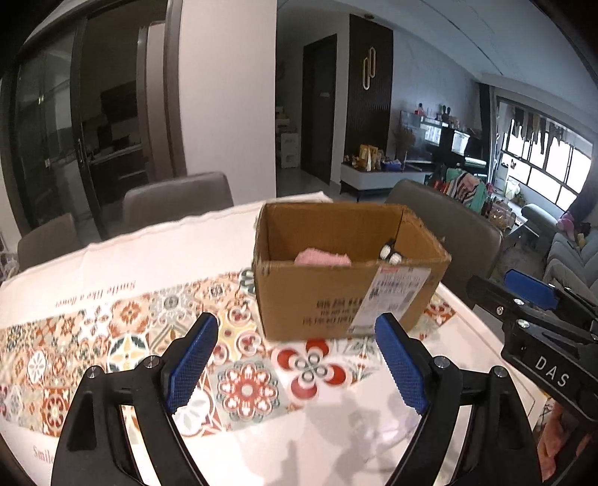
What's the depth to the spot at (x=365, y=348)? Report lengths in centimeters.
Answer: 30.5 cm
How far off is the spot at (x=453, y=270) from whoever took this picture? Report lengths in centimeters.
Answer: 44.2 cm
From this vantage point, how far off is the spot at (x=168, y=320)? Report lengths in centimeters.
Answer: 33.3 cm
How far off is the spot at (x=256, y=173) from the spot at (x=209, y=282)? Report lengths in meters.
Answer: 1.195 m
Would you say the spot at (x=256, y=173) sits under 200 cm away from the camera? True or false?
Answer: True
